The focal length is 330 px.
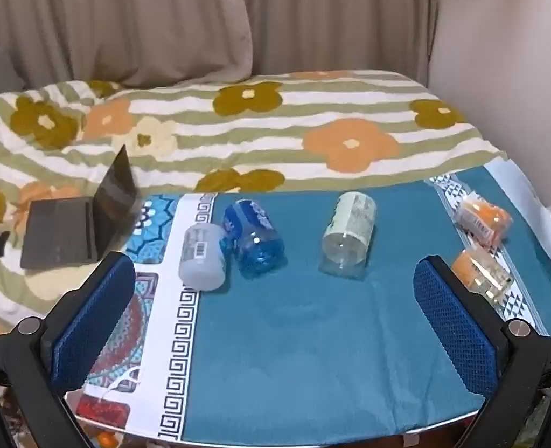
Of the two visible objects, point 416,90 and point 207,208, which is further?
point 416,90

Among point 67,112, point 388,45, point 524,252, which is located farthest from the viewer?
point 388,45

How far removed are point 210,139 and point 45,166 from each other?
23.16 inches

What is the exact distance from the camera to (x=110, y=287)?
95 mm

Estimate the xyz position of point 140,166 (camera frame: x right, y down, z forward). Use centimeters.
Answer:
(-41.3, -16.3, 94.8)

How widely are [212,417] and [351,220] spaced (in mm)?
296

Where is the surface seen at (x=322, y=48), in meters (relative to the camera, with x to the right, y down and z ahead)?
(0.226, -0.820, 1.398)

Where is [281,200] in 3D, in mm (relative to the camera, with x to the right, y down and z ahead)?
(10, -39, 553)

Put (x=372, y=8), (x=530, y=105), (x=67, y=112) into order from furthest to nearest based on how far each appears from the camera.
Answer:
(x=372, y=8)
(x=67, y=112)
(x=530, y=105)

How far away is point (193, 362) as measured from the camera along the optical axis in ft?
1.192

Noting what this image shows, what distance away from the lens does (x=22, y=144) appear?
89.3 centimetres

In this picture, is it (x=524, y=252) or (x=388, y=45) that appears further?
(x=388, y=45)

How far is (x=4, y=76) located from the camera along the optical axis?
1.052m

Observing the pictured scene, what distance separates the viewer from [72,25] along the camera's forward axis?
110.9 cm

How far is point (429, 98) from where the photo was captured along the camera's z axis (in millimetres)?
1145

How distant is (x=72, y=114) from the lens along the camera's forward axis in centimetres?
115.5

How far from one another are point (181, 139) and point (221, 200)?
23.16 inches

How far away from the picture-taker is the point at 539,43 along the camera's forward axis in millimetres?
679

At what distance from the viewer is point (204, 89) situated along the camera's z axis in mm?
1242

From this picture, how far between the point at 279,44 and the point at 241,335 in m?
1.377

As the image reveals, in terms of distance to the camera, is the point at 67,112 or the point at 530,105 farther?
the point at 67,112

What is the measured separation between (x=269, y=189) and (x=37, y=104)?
40.20 inches

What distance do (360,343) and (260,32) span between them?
4.585 ft
